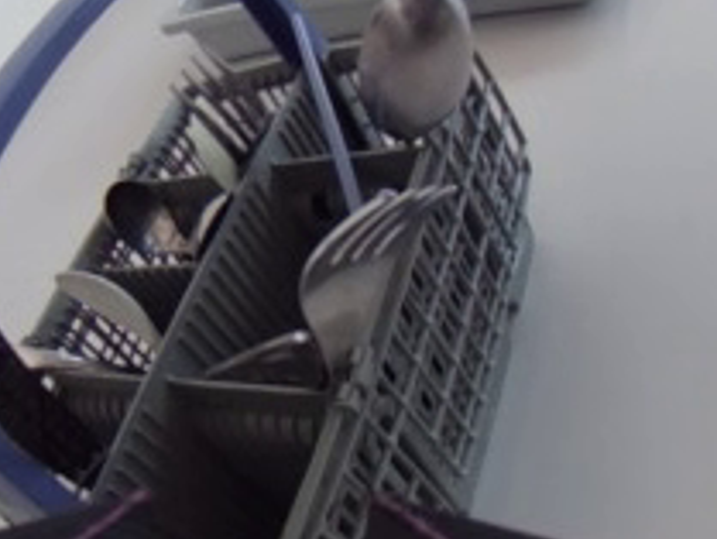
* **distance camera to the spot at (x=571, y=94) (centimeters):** 43.0
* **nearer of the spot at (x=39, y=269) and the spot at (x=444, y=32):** spot at (x=444, y=32)
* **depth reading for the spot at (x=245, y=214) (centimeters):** 28.4
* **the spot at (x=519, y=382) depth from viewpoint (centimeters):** 32.6
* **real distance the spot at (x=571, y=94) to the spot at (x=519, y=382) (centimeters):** 18.9
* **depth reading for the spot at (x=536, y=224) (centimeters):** 37.9
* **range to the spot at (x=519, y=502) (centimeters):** 29.1
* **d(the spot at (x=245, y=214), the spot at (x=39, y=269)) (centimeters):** 33.7
